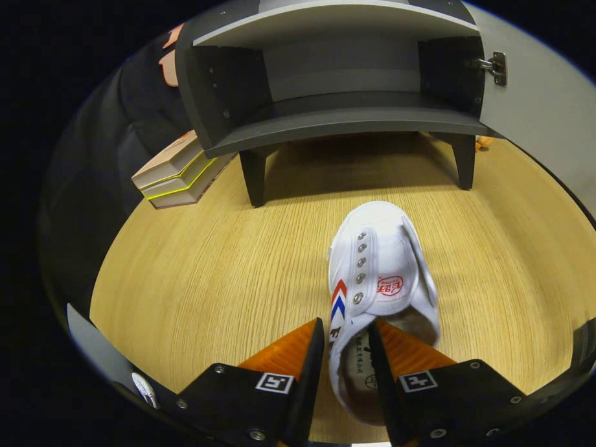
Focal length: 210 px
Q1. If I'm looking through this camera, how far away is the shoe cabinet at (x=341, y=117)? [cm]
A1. 20.4

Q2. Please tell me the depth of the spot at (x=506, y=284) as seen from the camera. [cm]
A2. 12.4

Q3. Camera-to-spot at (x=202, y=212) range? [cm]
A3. 35.9

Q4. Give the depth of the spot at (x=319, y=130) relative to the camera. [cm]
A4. 19.9

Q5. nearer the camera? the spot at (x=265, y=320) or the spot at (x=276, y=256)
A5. spot at (x=265, y=320)

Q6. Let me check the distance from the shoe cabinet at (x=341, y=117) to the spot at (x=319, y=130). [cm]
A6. 3.6

